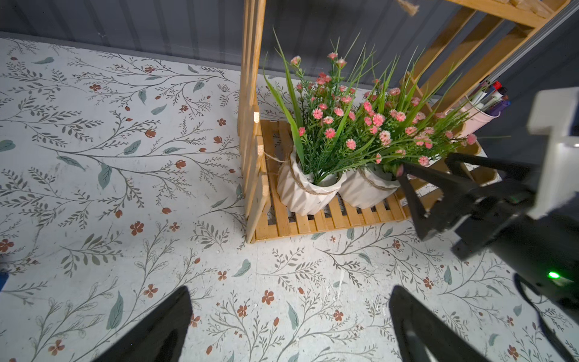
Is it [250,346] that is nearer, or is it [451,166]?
[250,346]

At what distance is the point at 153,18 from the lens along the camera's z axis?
39.2 cm

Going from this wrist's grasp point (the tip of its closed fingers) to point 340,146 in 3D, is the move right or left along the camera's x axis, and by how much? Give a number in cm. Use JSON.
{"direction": "right", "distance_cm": 5.7}

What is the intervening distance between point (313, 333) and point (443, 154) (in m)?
0.29

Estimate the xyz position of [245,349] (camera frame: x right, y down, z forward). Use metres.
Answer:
(-0.053, 0.194, 0.247)

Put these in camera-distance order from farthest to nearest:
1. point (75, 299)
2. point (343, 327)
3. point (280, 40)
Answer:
point (280, 40), point (343, 327), point (75, 299)

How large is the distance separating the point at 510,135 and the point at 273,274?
0.76 meters

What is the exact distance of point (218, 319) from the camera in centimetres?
25.3

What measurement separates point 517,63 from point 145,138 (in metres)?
0.94

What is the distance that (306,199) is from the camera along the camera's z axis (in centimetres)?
28.1

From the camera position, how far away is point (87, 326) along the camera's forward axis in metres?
0.22

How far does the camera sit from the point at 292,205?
1.000 feet

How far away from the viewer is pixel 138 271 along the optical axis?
0.829 ft

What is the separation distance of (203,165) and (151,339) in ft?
0.96

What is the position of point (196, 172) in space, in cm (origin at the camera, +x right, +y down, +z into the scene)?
(-15.0, -1.2, 32.9)

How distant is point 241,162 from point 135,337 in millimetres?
303

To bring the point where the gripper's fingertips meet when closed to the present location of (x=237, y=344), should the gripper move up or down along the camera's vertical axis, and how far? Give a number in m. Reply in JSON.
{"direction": "down", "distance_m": 0.137}

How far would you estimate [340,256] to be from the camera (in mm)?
330

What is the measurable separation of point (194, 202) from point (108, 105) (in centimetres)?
22.0

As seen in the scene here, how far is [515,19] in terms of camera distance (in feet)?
0.58

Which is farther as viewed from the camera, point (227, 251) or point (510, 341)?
point (510, 341)

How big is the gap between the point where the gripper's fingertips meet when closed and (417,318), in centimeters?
5.1

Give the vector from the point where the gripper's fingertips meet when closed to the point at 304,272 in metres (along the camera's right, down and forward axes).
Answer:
(0.024, 0.080, 0.209)

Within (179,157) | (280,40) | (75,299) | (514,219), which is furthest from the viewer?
(280,40)

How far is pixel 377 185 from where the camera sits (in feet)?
0.97

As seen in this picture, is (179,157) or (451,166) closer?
(451,166)

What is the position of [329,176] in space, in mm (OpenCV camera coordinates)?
(54, -5, 272)
